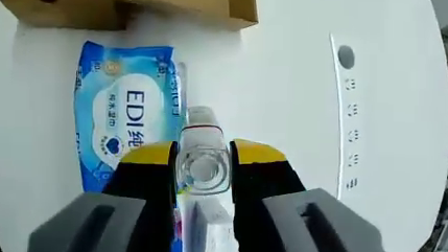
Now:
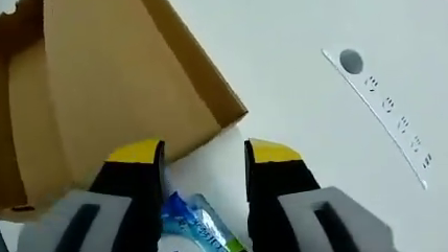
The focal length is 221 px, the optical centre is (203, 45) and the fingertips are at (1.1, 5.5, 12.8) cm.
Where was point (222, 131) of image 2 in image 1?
[227, 30]
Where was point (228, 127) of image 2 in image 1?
[237, 23]
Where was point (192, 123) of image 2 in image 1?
[213, 5]
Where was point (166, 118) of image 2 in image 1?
out of view
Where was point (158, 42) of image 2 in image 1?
out of view
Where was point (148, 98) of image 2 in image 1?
out of view
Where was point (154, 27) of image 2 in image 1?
out of view
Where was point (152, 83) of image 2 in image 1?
out of view
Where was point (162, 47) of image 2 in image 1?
out of view
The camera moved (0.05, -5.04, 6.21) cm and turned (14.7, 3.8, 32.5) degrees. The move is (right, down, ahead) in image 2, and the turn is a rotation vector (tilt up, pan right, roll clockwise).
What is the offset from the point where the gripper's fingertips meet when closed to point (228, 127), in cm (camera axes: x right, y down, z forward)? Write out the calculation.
Same point in image 1: (237, 23)
Lens distortion: small
With the camera's turn undone = (237, 23) rotated by (-14.7, -3.8, -32.5) degrees = (221, 66)
Disparity in y = 66 - 127 = -61 px
Pixels from centre = 66 - 45 = 21 px
Depth = (focal length * move down - pixels from centre * move ahead) / disparity = (221 * (-5.04) - 21 * 6.21) / (-61) = (-1113.84 - 130.41) / (-61) = -1244.25 / (-61) = 20.4 cm
Right of the camera ≈ 2.4 cm
Down from the camera ≈ 7.9 cm
Offset = (right, down, depth) - fingertips = (2.4, 7.9, 20.4) - (1.1, 5.5, 12.8) = (1.3, 2.4, 7.6) cm
Between the fingers? no
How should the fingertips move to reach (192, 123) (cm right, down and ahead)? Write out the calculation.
Same point in image 1: (213, 5)
Lens distortion: small
With the camera's turn undone = (213, 5) rotated by (-14.7, -3.8, -32.5) degrees = (192, 64)
Disparity in y = 64 - 123 = -59 px
Pixels from centre = 64 - 45 = 19 px
Depth = (focal length * move down - pixels from centre * move ahead) / disparity = (221 * (-5.04) - 19 * 6.21) / (-59) = (-1113.84 - 117.99) / (-59) = -1231.83 / (-59) = 20.9 cm
Right of the camera ≈ -1.1 cm
Down from the camera ≈ 7.8 cm
Offset = (right, down, depth) - fingertips = (-1.1, 7.8, 20.9) - (1.1, 5.5, 12.8) = (-2.2, 2.3, 8.1) cm
Between the fingers? no
